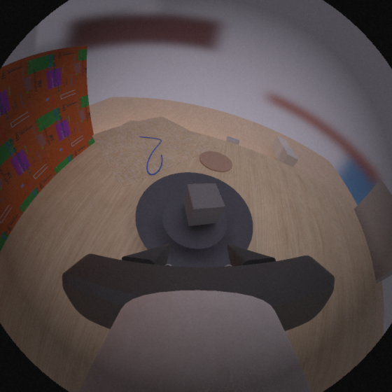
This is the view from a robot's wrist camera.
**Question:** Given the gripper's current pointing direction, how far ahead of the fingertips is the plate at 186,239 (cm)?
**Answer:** Around 9.2 cm.

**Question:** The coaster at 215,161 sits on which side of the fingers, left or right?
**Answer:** Right.

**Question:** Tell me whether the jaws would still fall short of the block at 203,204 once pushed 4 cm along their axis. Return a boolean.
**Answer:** True

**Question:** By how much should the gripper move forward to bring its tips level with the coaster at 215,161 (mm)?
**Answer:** Around 281 mm.

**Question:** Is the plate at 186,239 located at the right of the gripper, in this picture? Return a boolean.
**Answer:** False

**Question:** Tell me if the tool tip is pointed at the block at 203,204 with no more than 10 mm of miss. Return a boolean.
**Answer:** False

